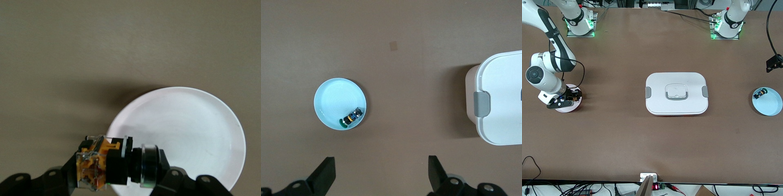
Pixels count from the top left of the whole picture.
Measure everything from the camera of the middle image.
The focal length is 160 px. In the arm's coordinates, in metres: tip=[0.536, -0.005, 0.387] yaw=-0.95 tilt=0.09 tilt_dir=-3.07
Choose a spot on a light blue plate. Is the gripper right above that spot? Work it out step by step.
Light blue plate: at (334, 98)
Going straight down, the gripper lands at: (395, 98)
Error right in the image ≈ -0.214 m
Error up in the image ≈ 0.003 m
Image right, in the arm's axes = (cos(yaw), sin(yaw)) = (cos(-0.95), sin(-0.95)) = (0.582, -0.813)
Image up, in the arm's axes = (-sin(yaw), cos(yaw)) = (0.813, 0.582)
Move = error right * image right + error up * image up = -0.214 * (0.582, -0.813) + 0.003 * (0.813, 0.582) = (-0.122, 0.176) m
Goal = tip + move = (0.536, -0.005) + (-0.122, 0.176) = (0.414, 0.171) m
Distance to move = sqrt((-0.122)^2 + 0.176^2) = 0.214 m
Lined up (within 0.02 m)? 0.214 >= 0.02, so no
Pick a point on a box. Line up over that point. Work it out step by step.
Box: at (501, 102)
Going straight down, the gripper lands at: (395, 98)
Error right in the image ≈ 0.268 m
Error up in the image ≈ 0.011 m (measured parallel to the ground, though from here the point appears below the landing spot)
Image right, in the arm's axes = (cos(yaw), sin(yaw)) = (cos(-0.95), sin(-0.95)) = (0.582, -0.813)
Image up, in the arm's axes = (-sin(yaw), cos(yaw)) = (0.813, 0.582)
Move = error right * image right + error up * image up = 0.268 * (0.582, -0.813) + 0.011 * (0.813, 0.582) = (0.165, -0.211) m
Goal = tip + move = (0.536, -0.005) + (0.165, -0.211) = (0.701, -0.216) m
Distance to move = sqrt(0.165^2 + (-0.211)^2) = 0.268 m
Already lined up (within 0.02 m)? 0.268 >= 0.02, so no
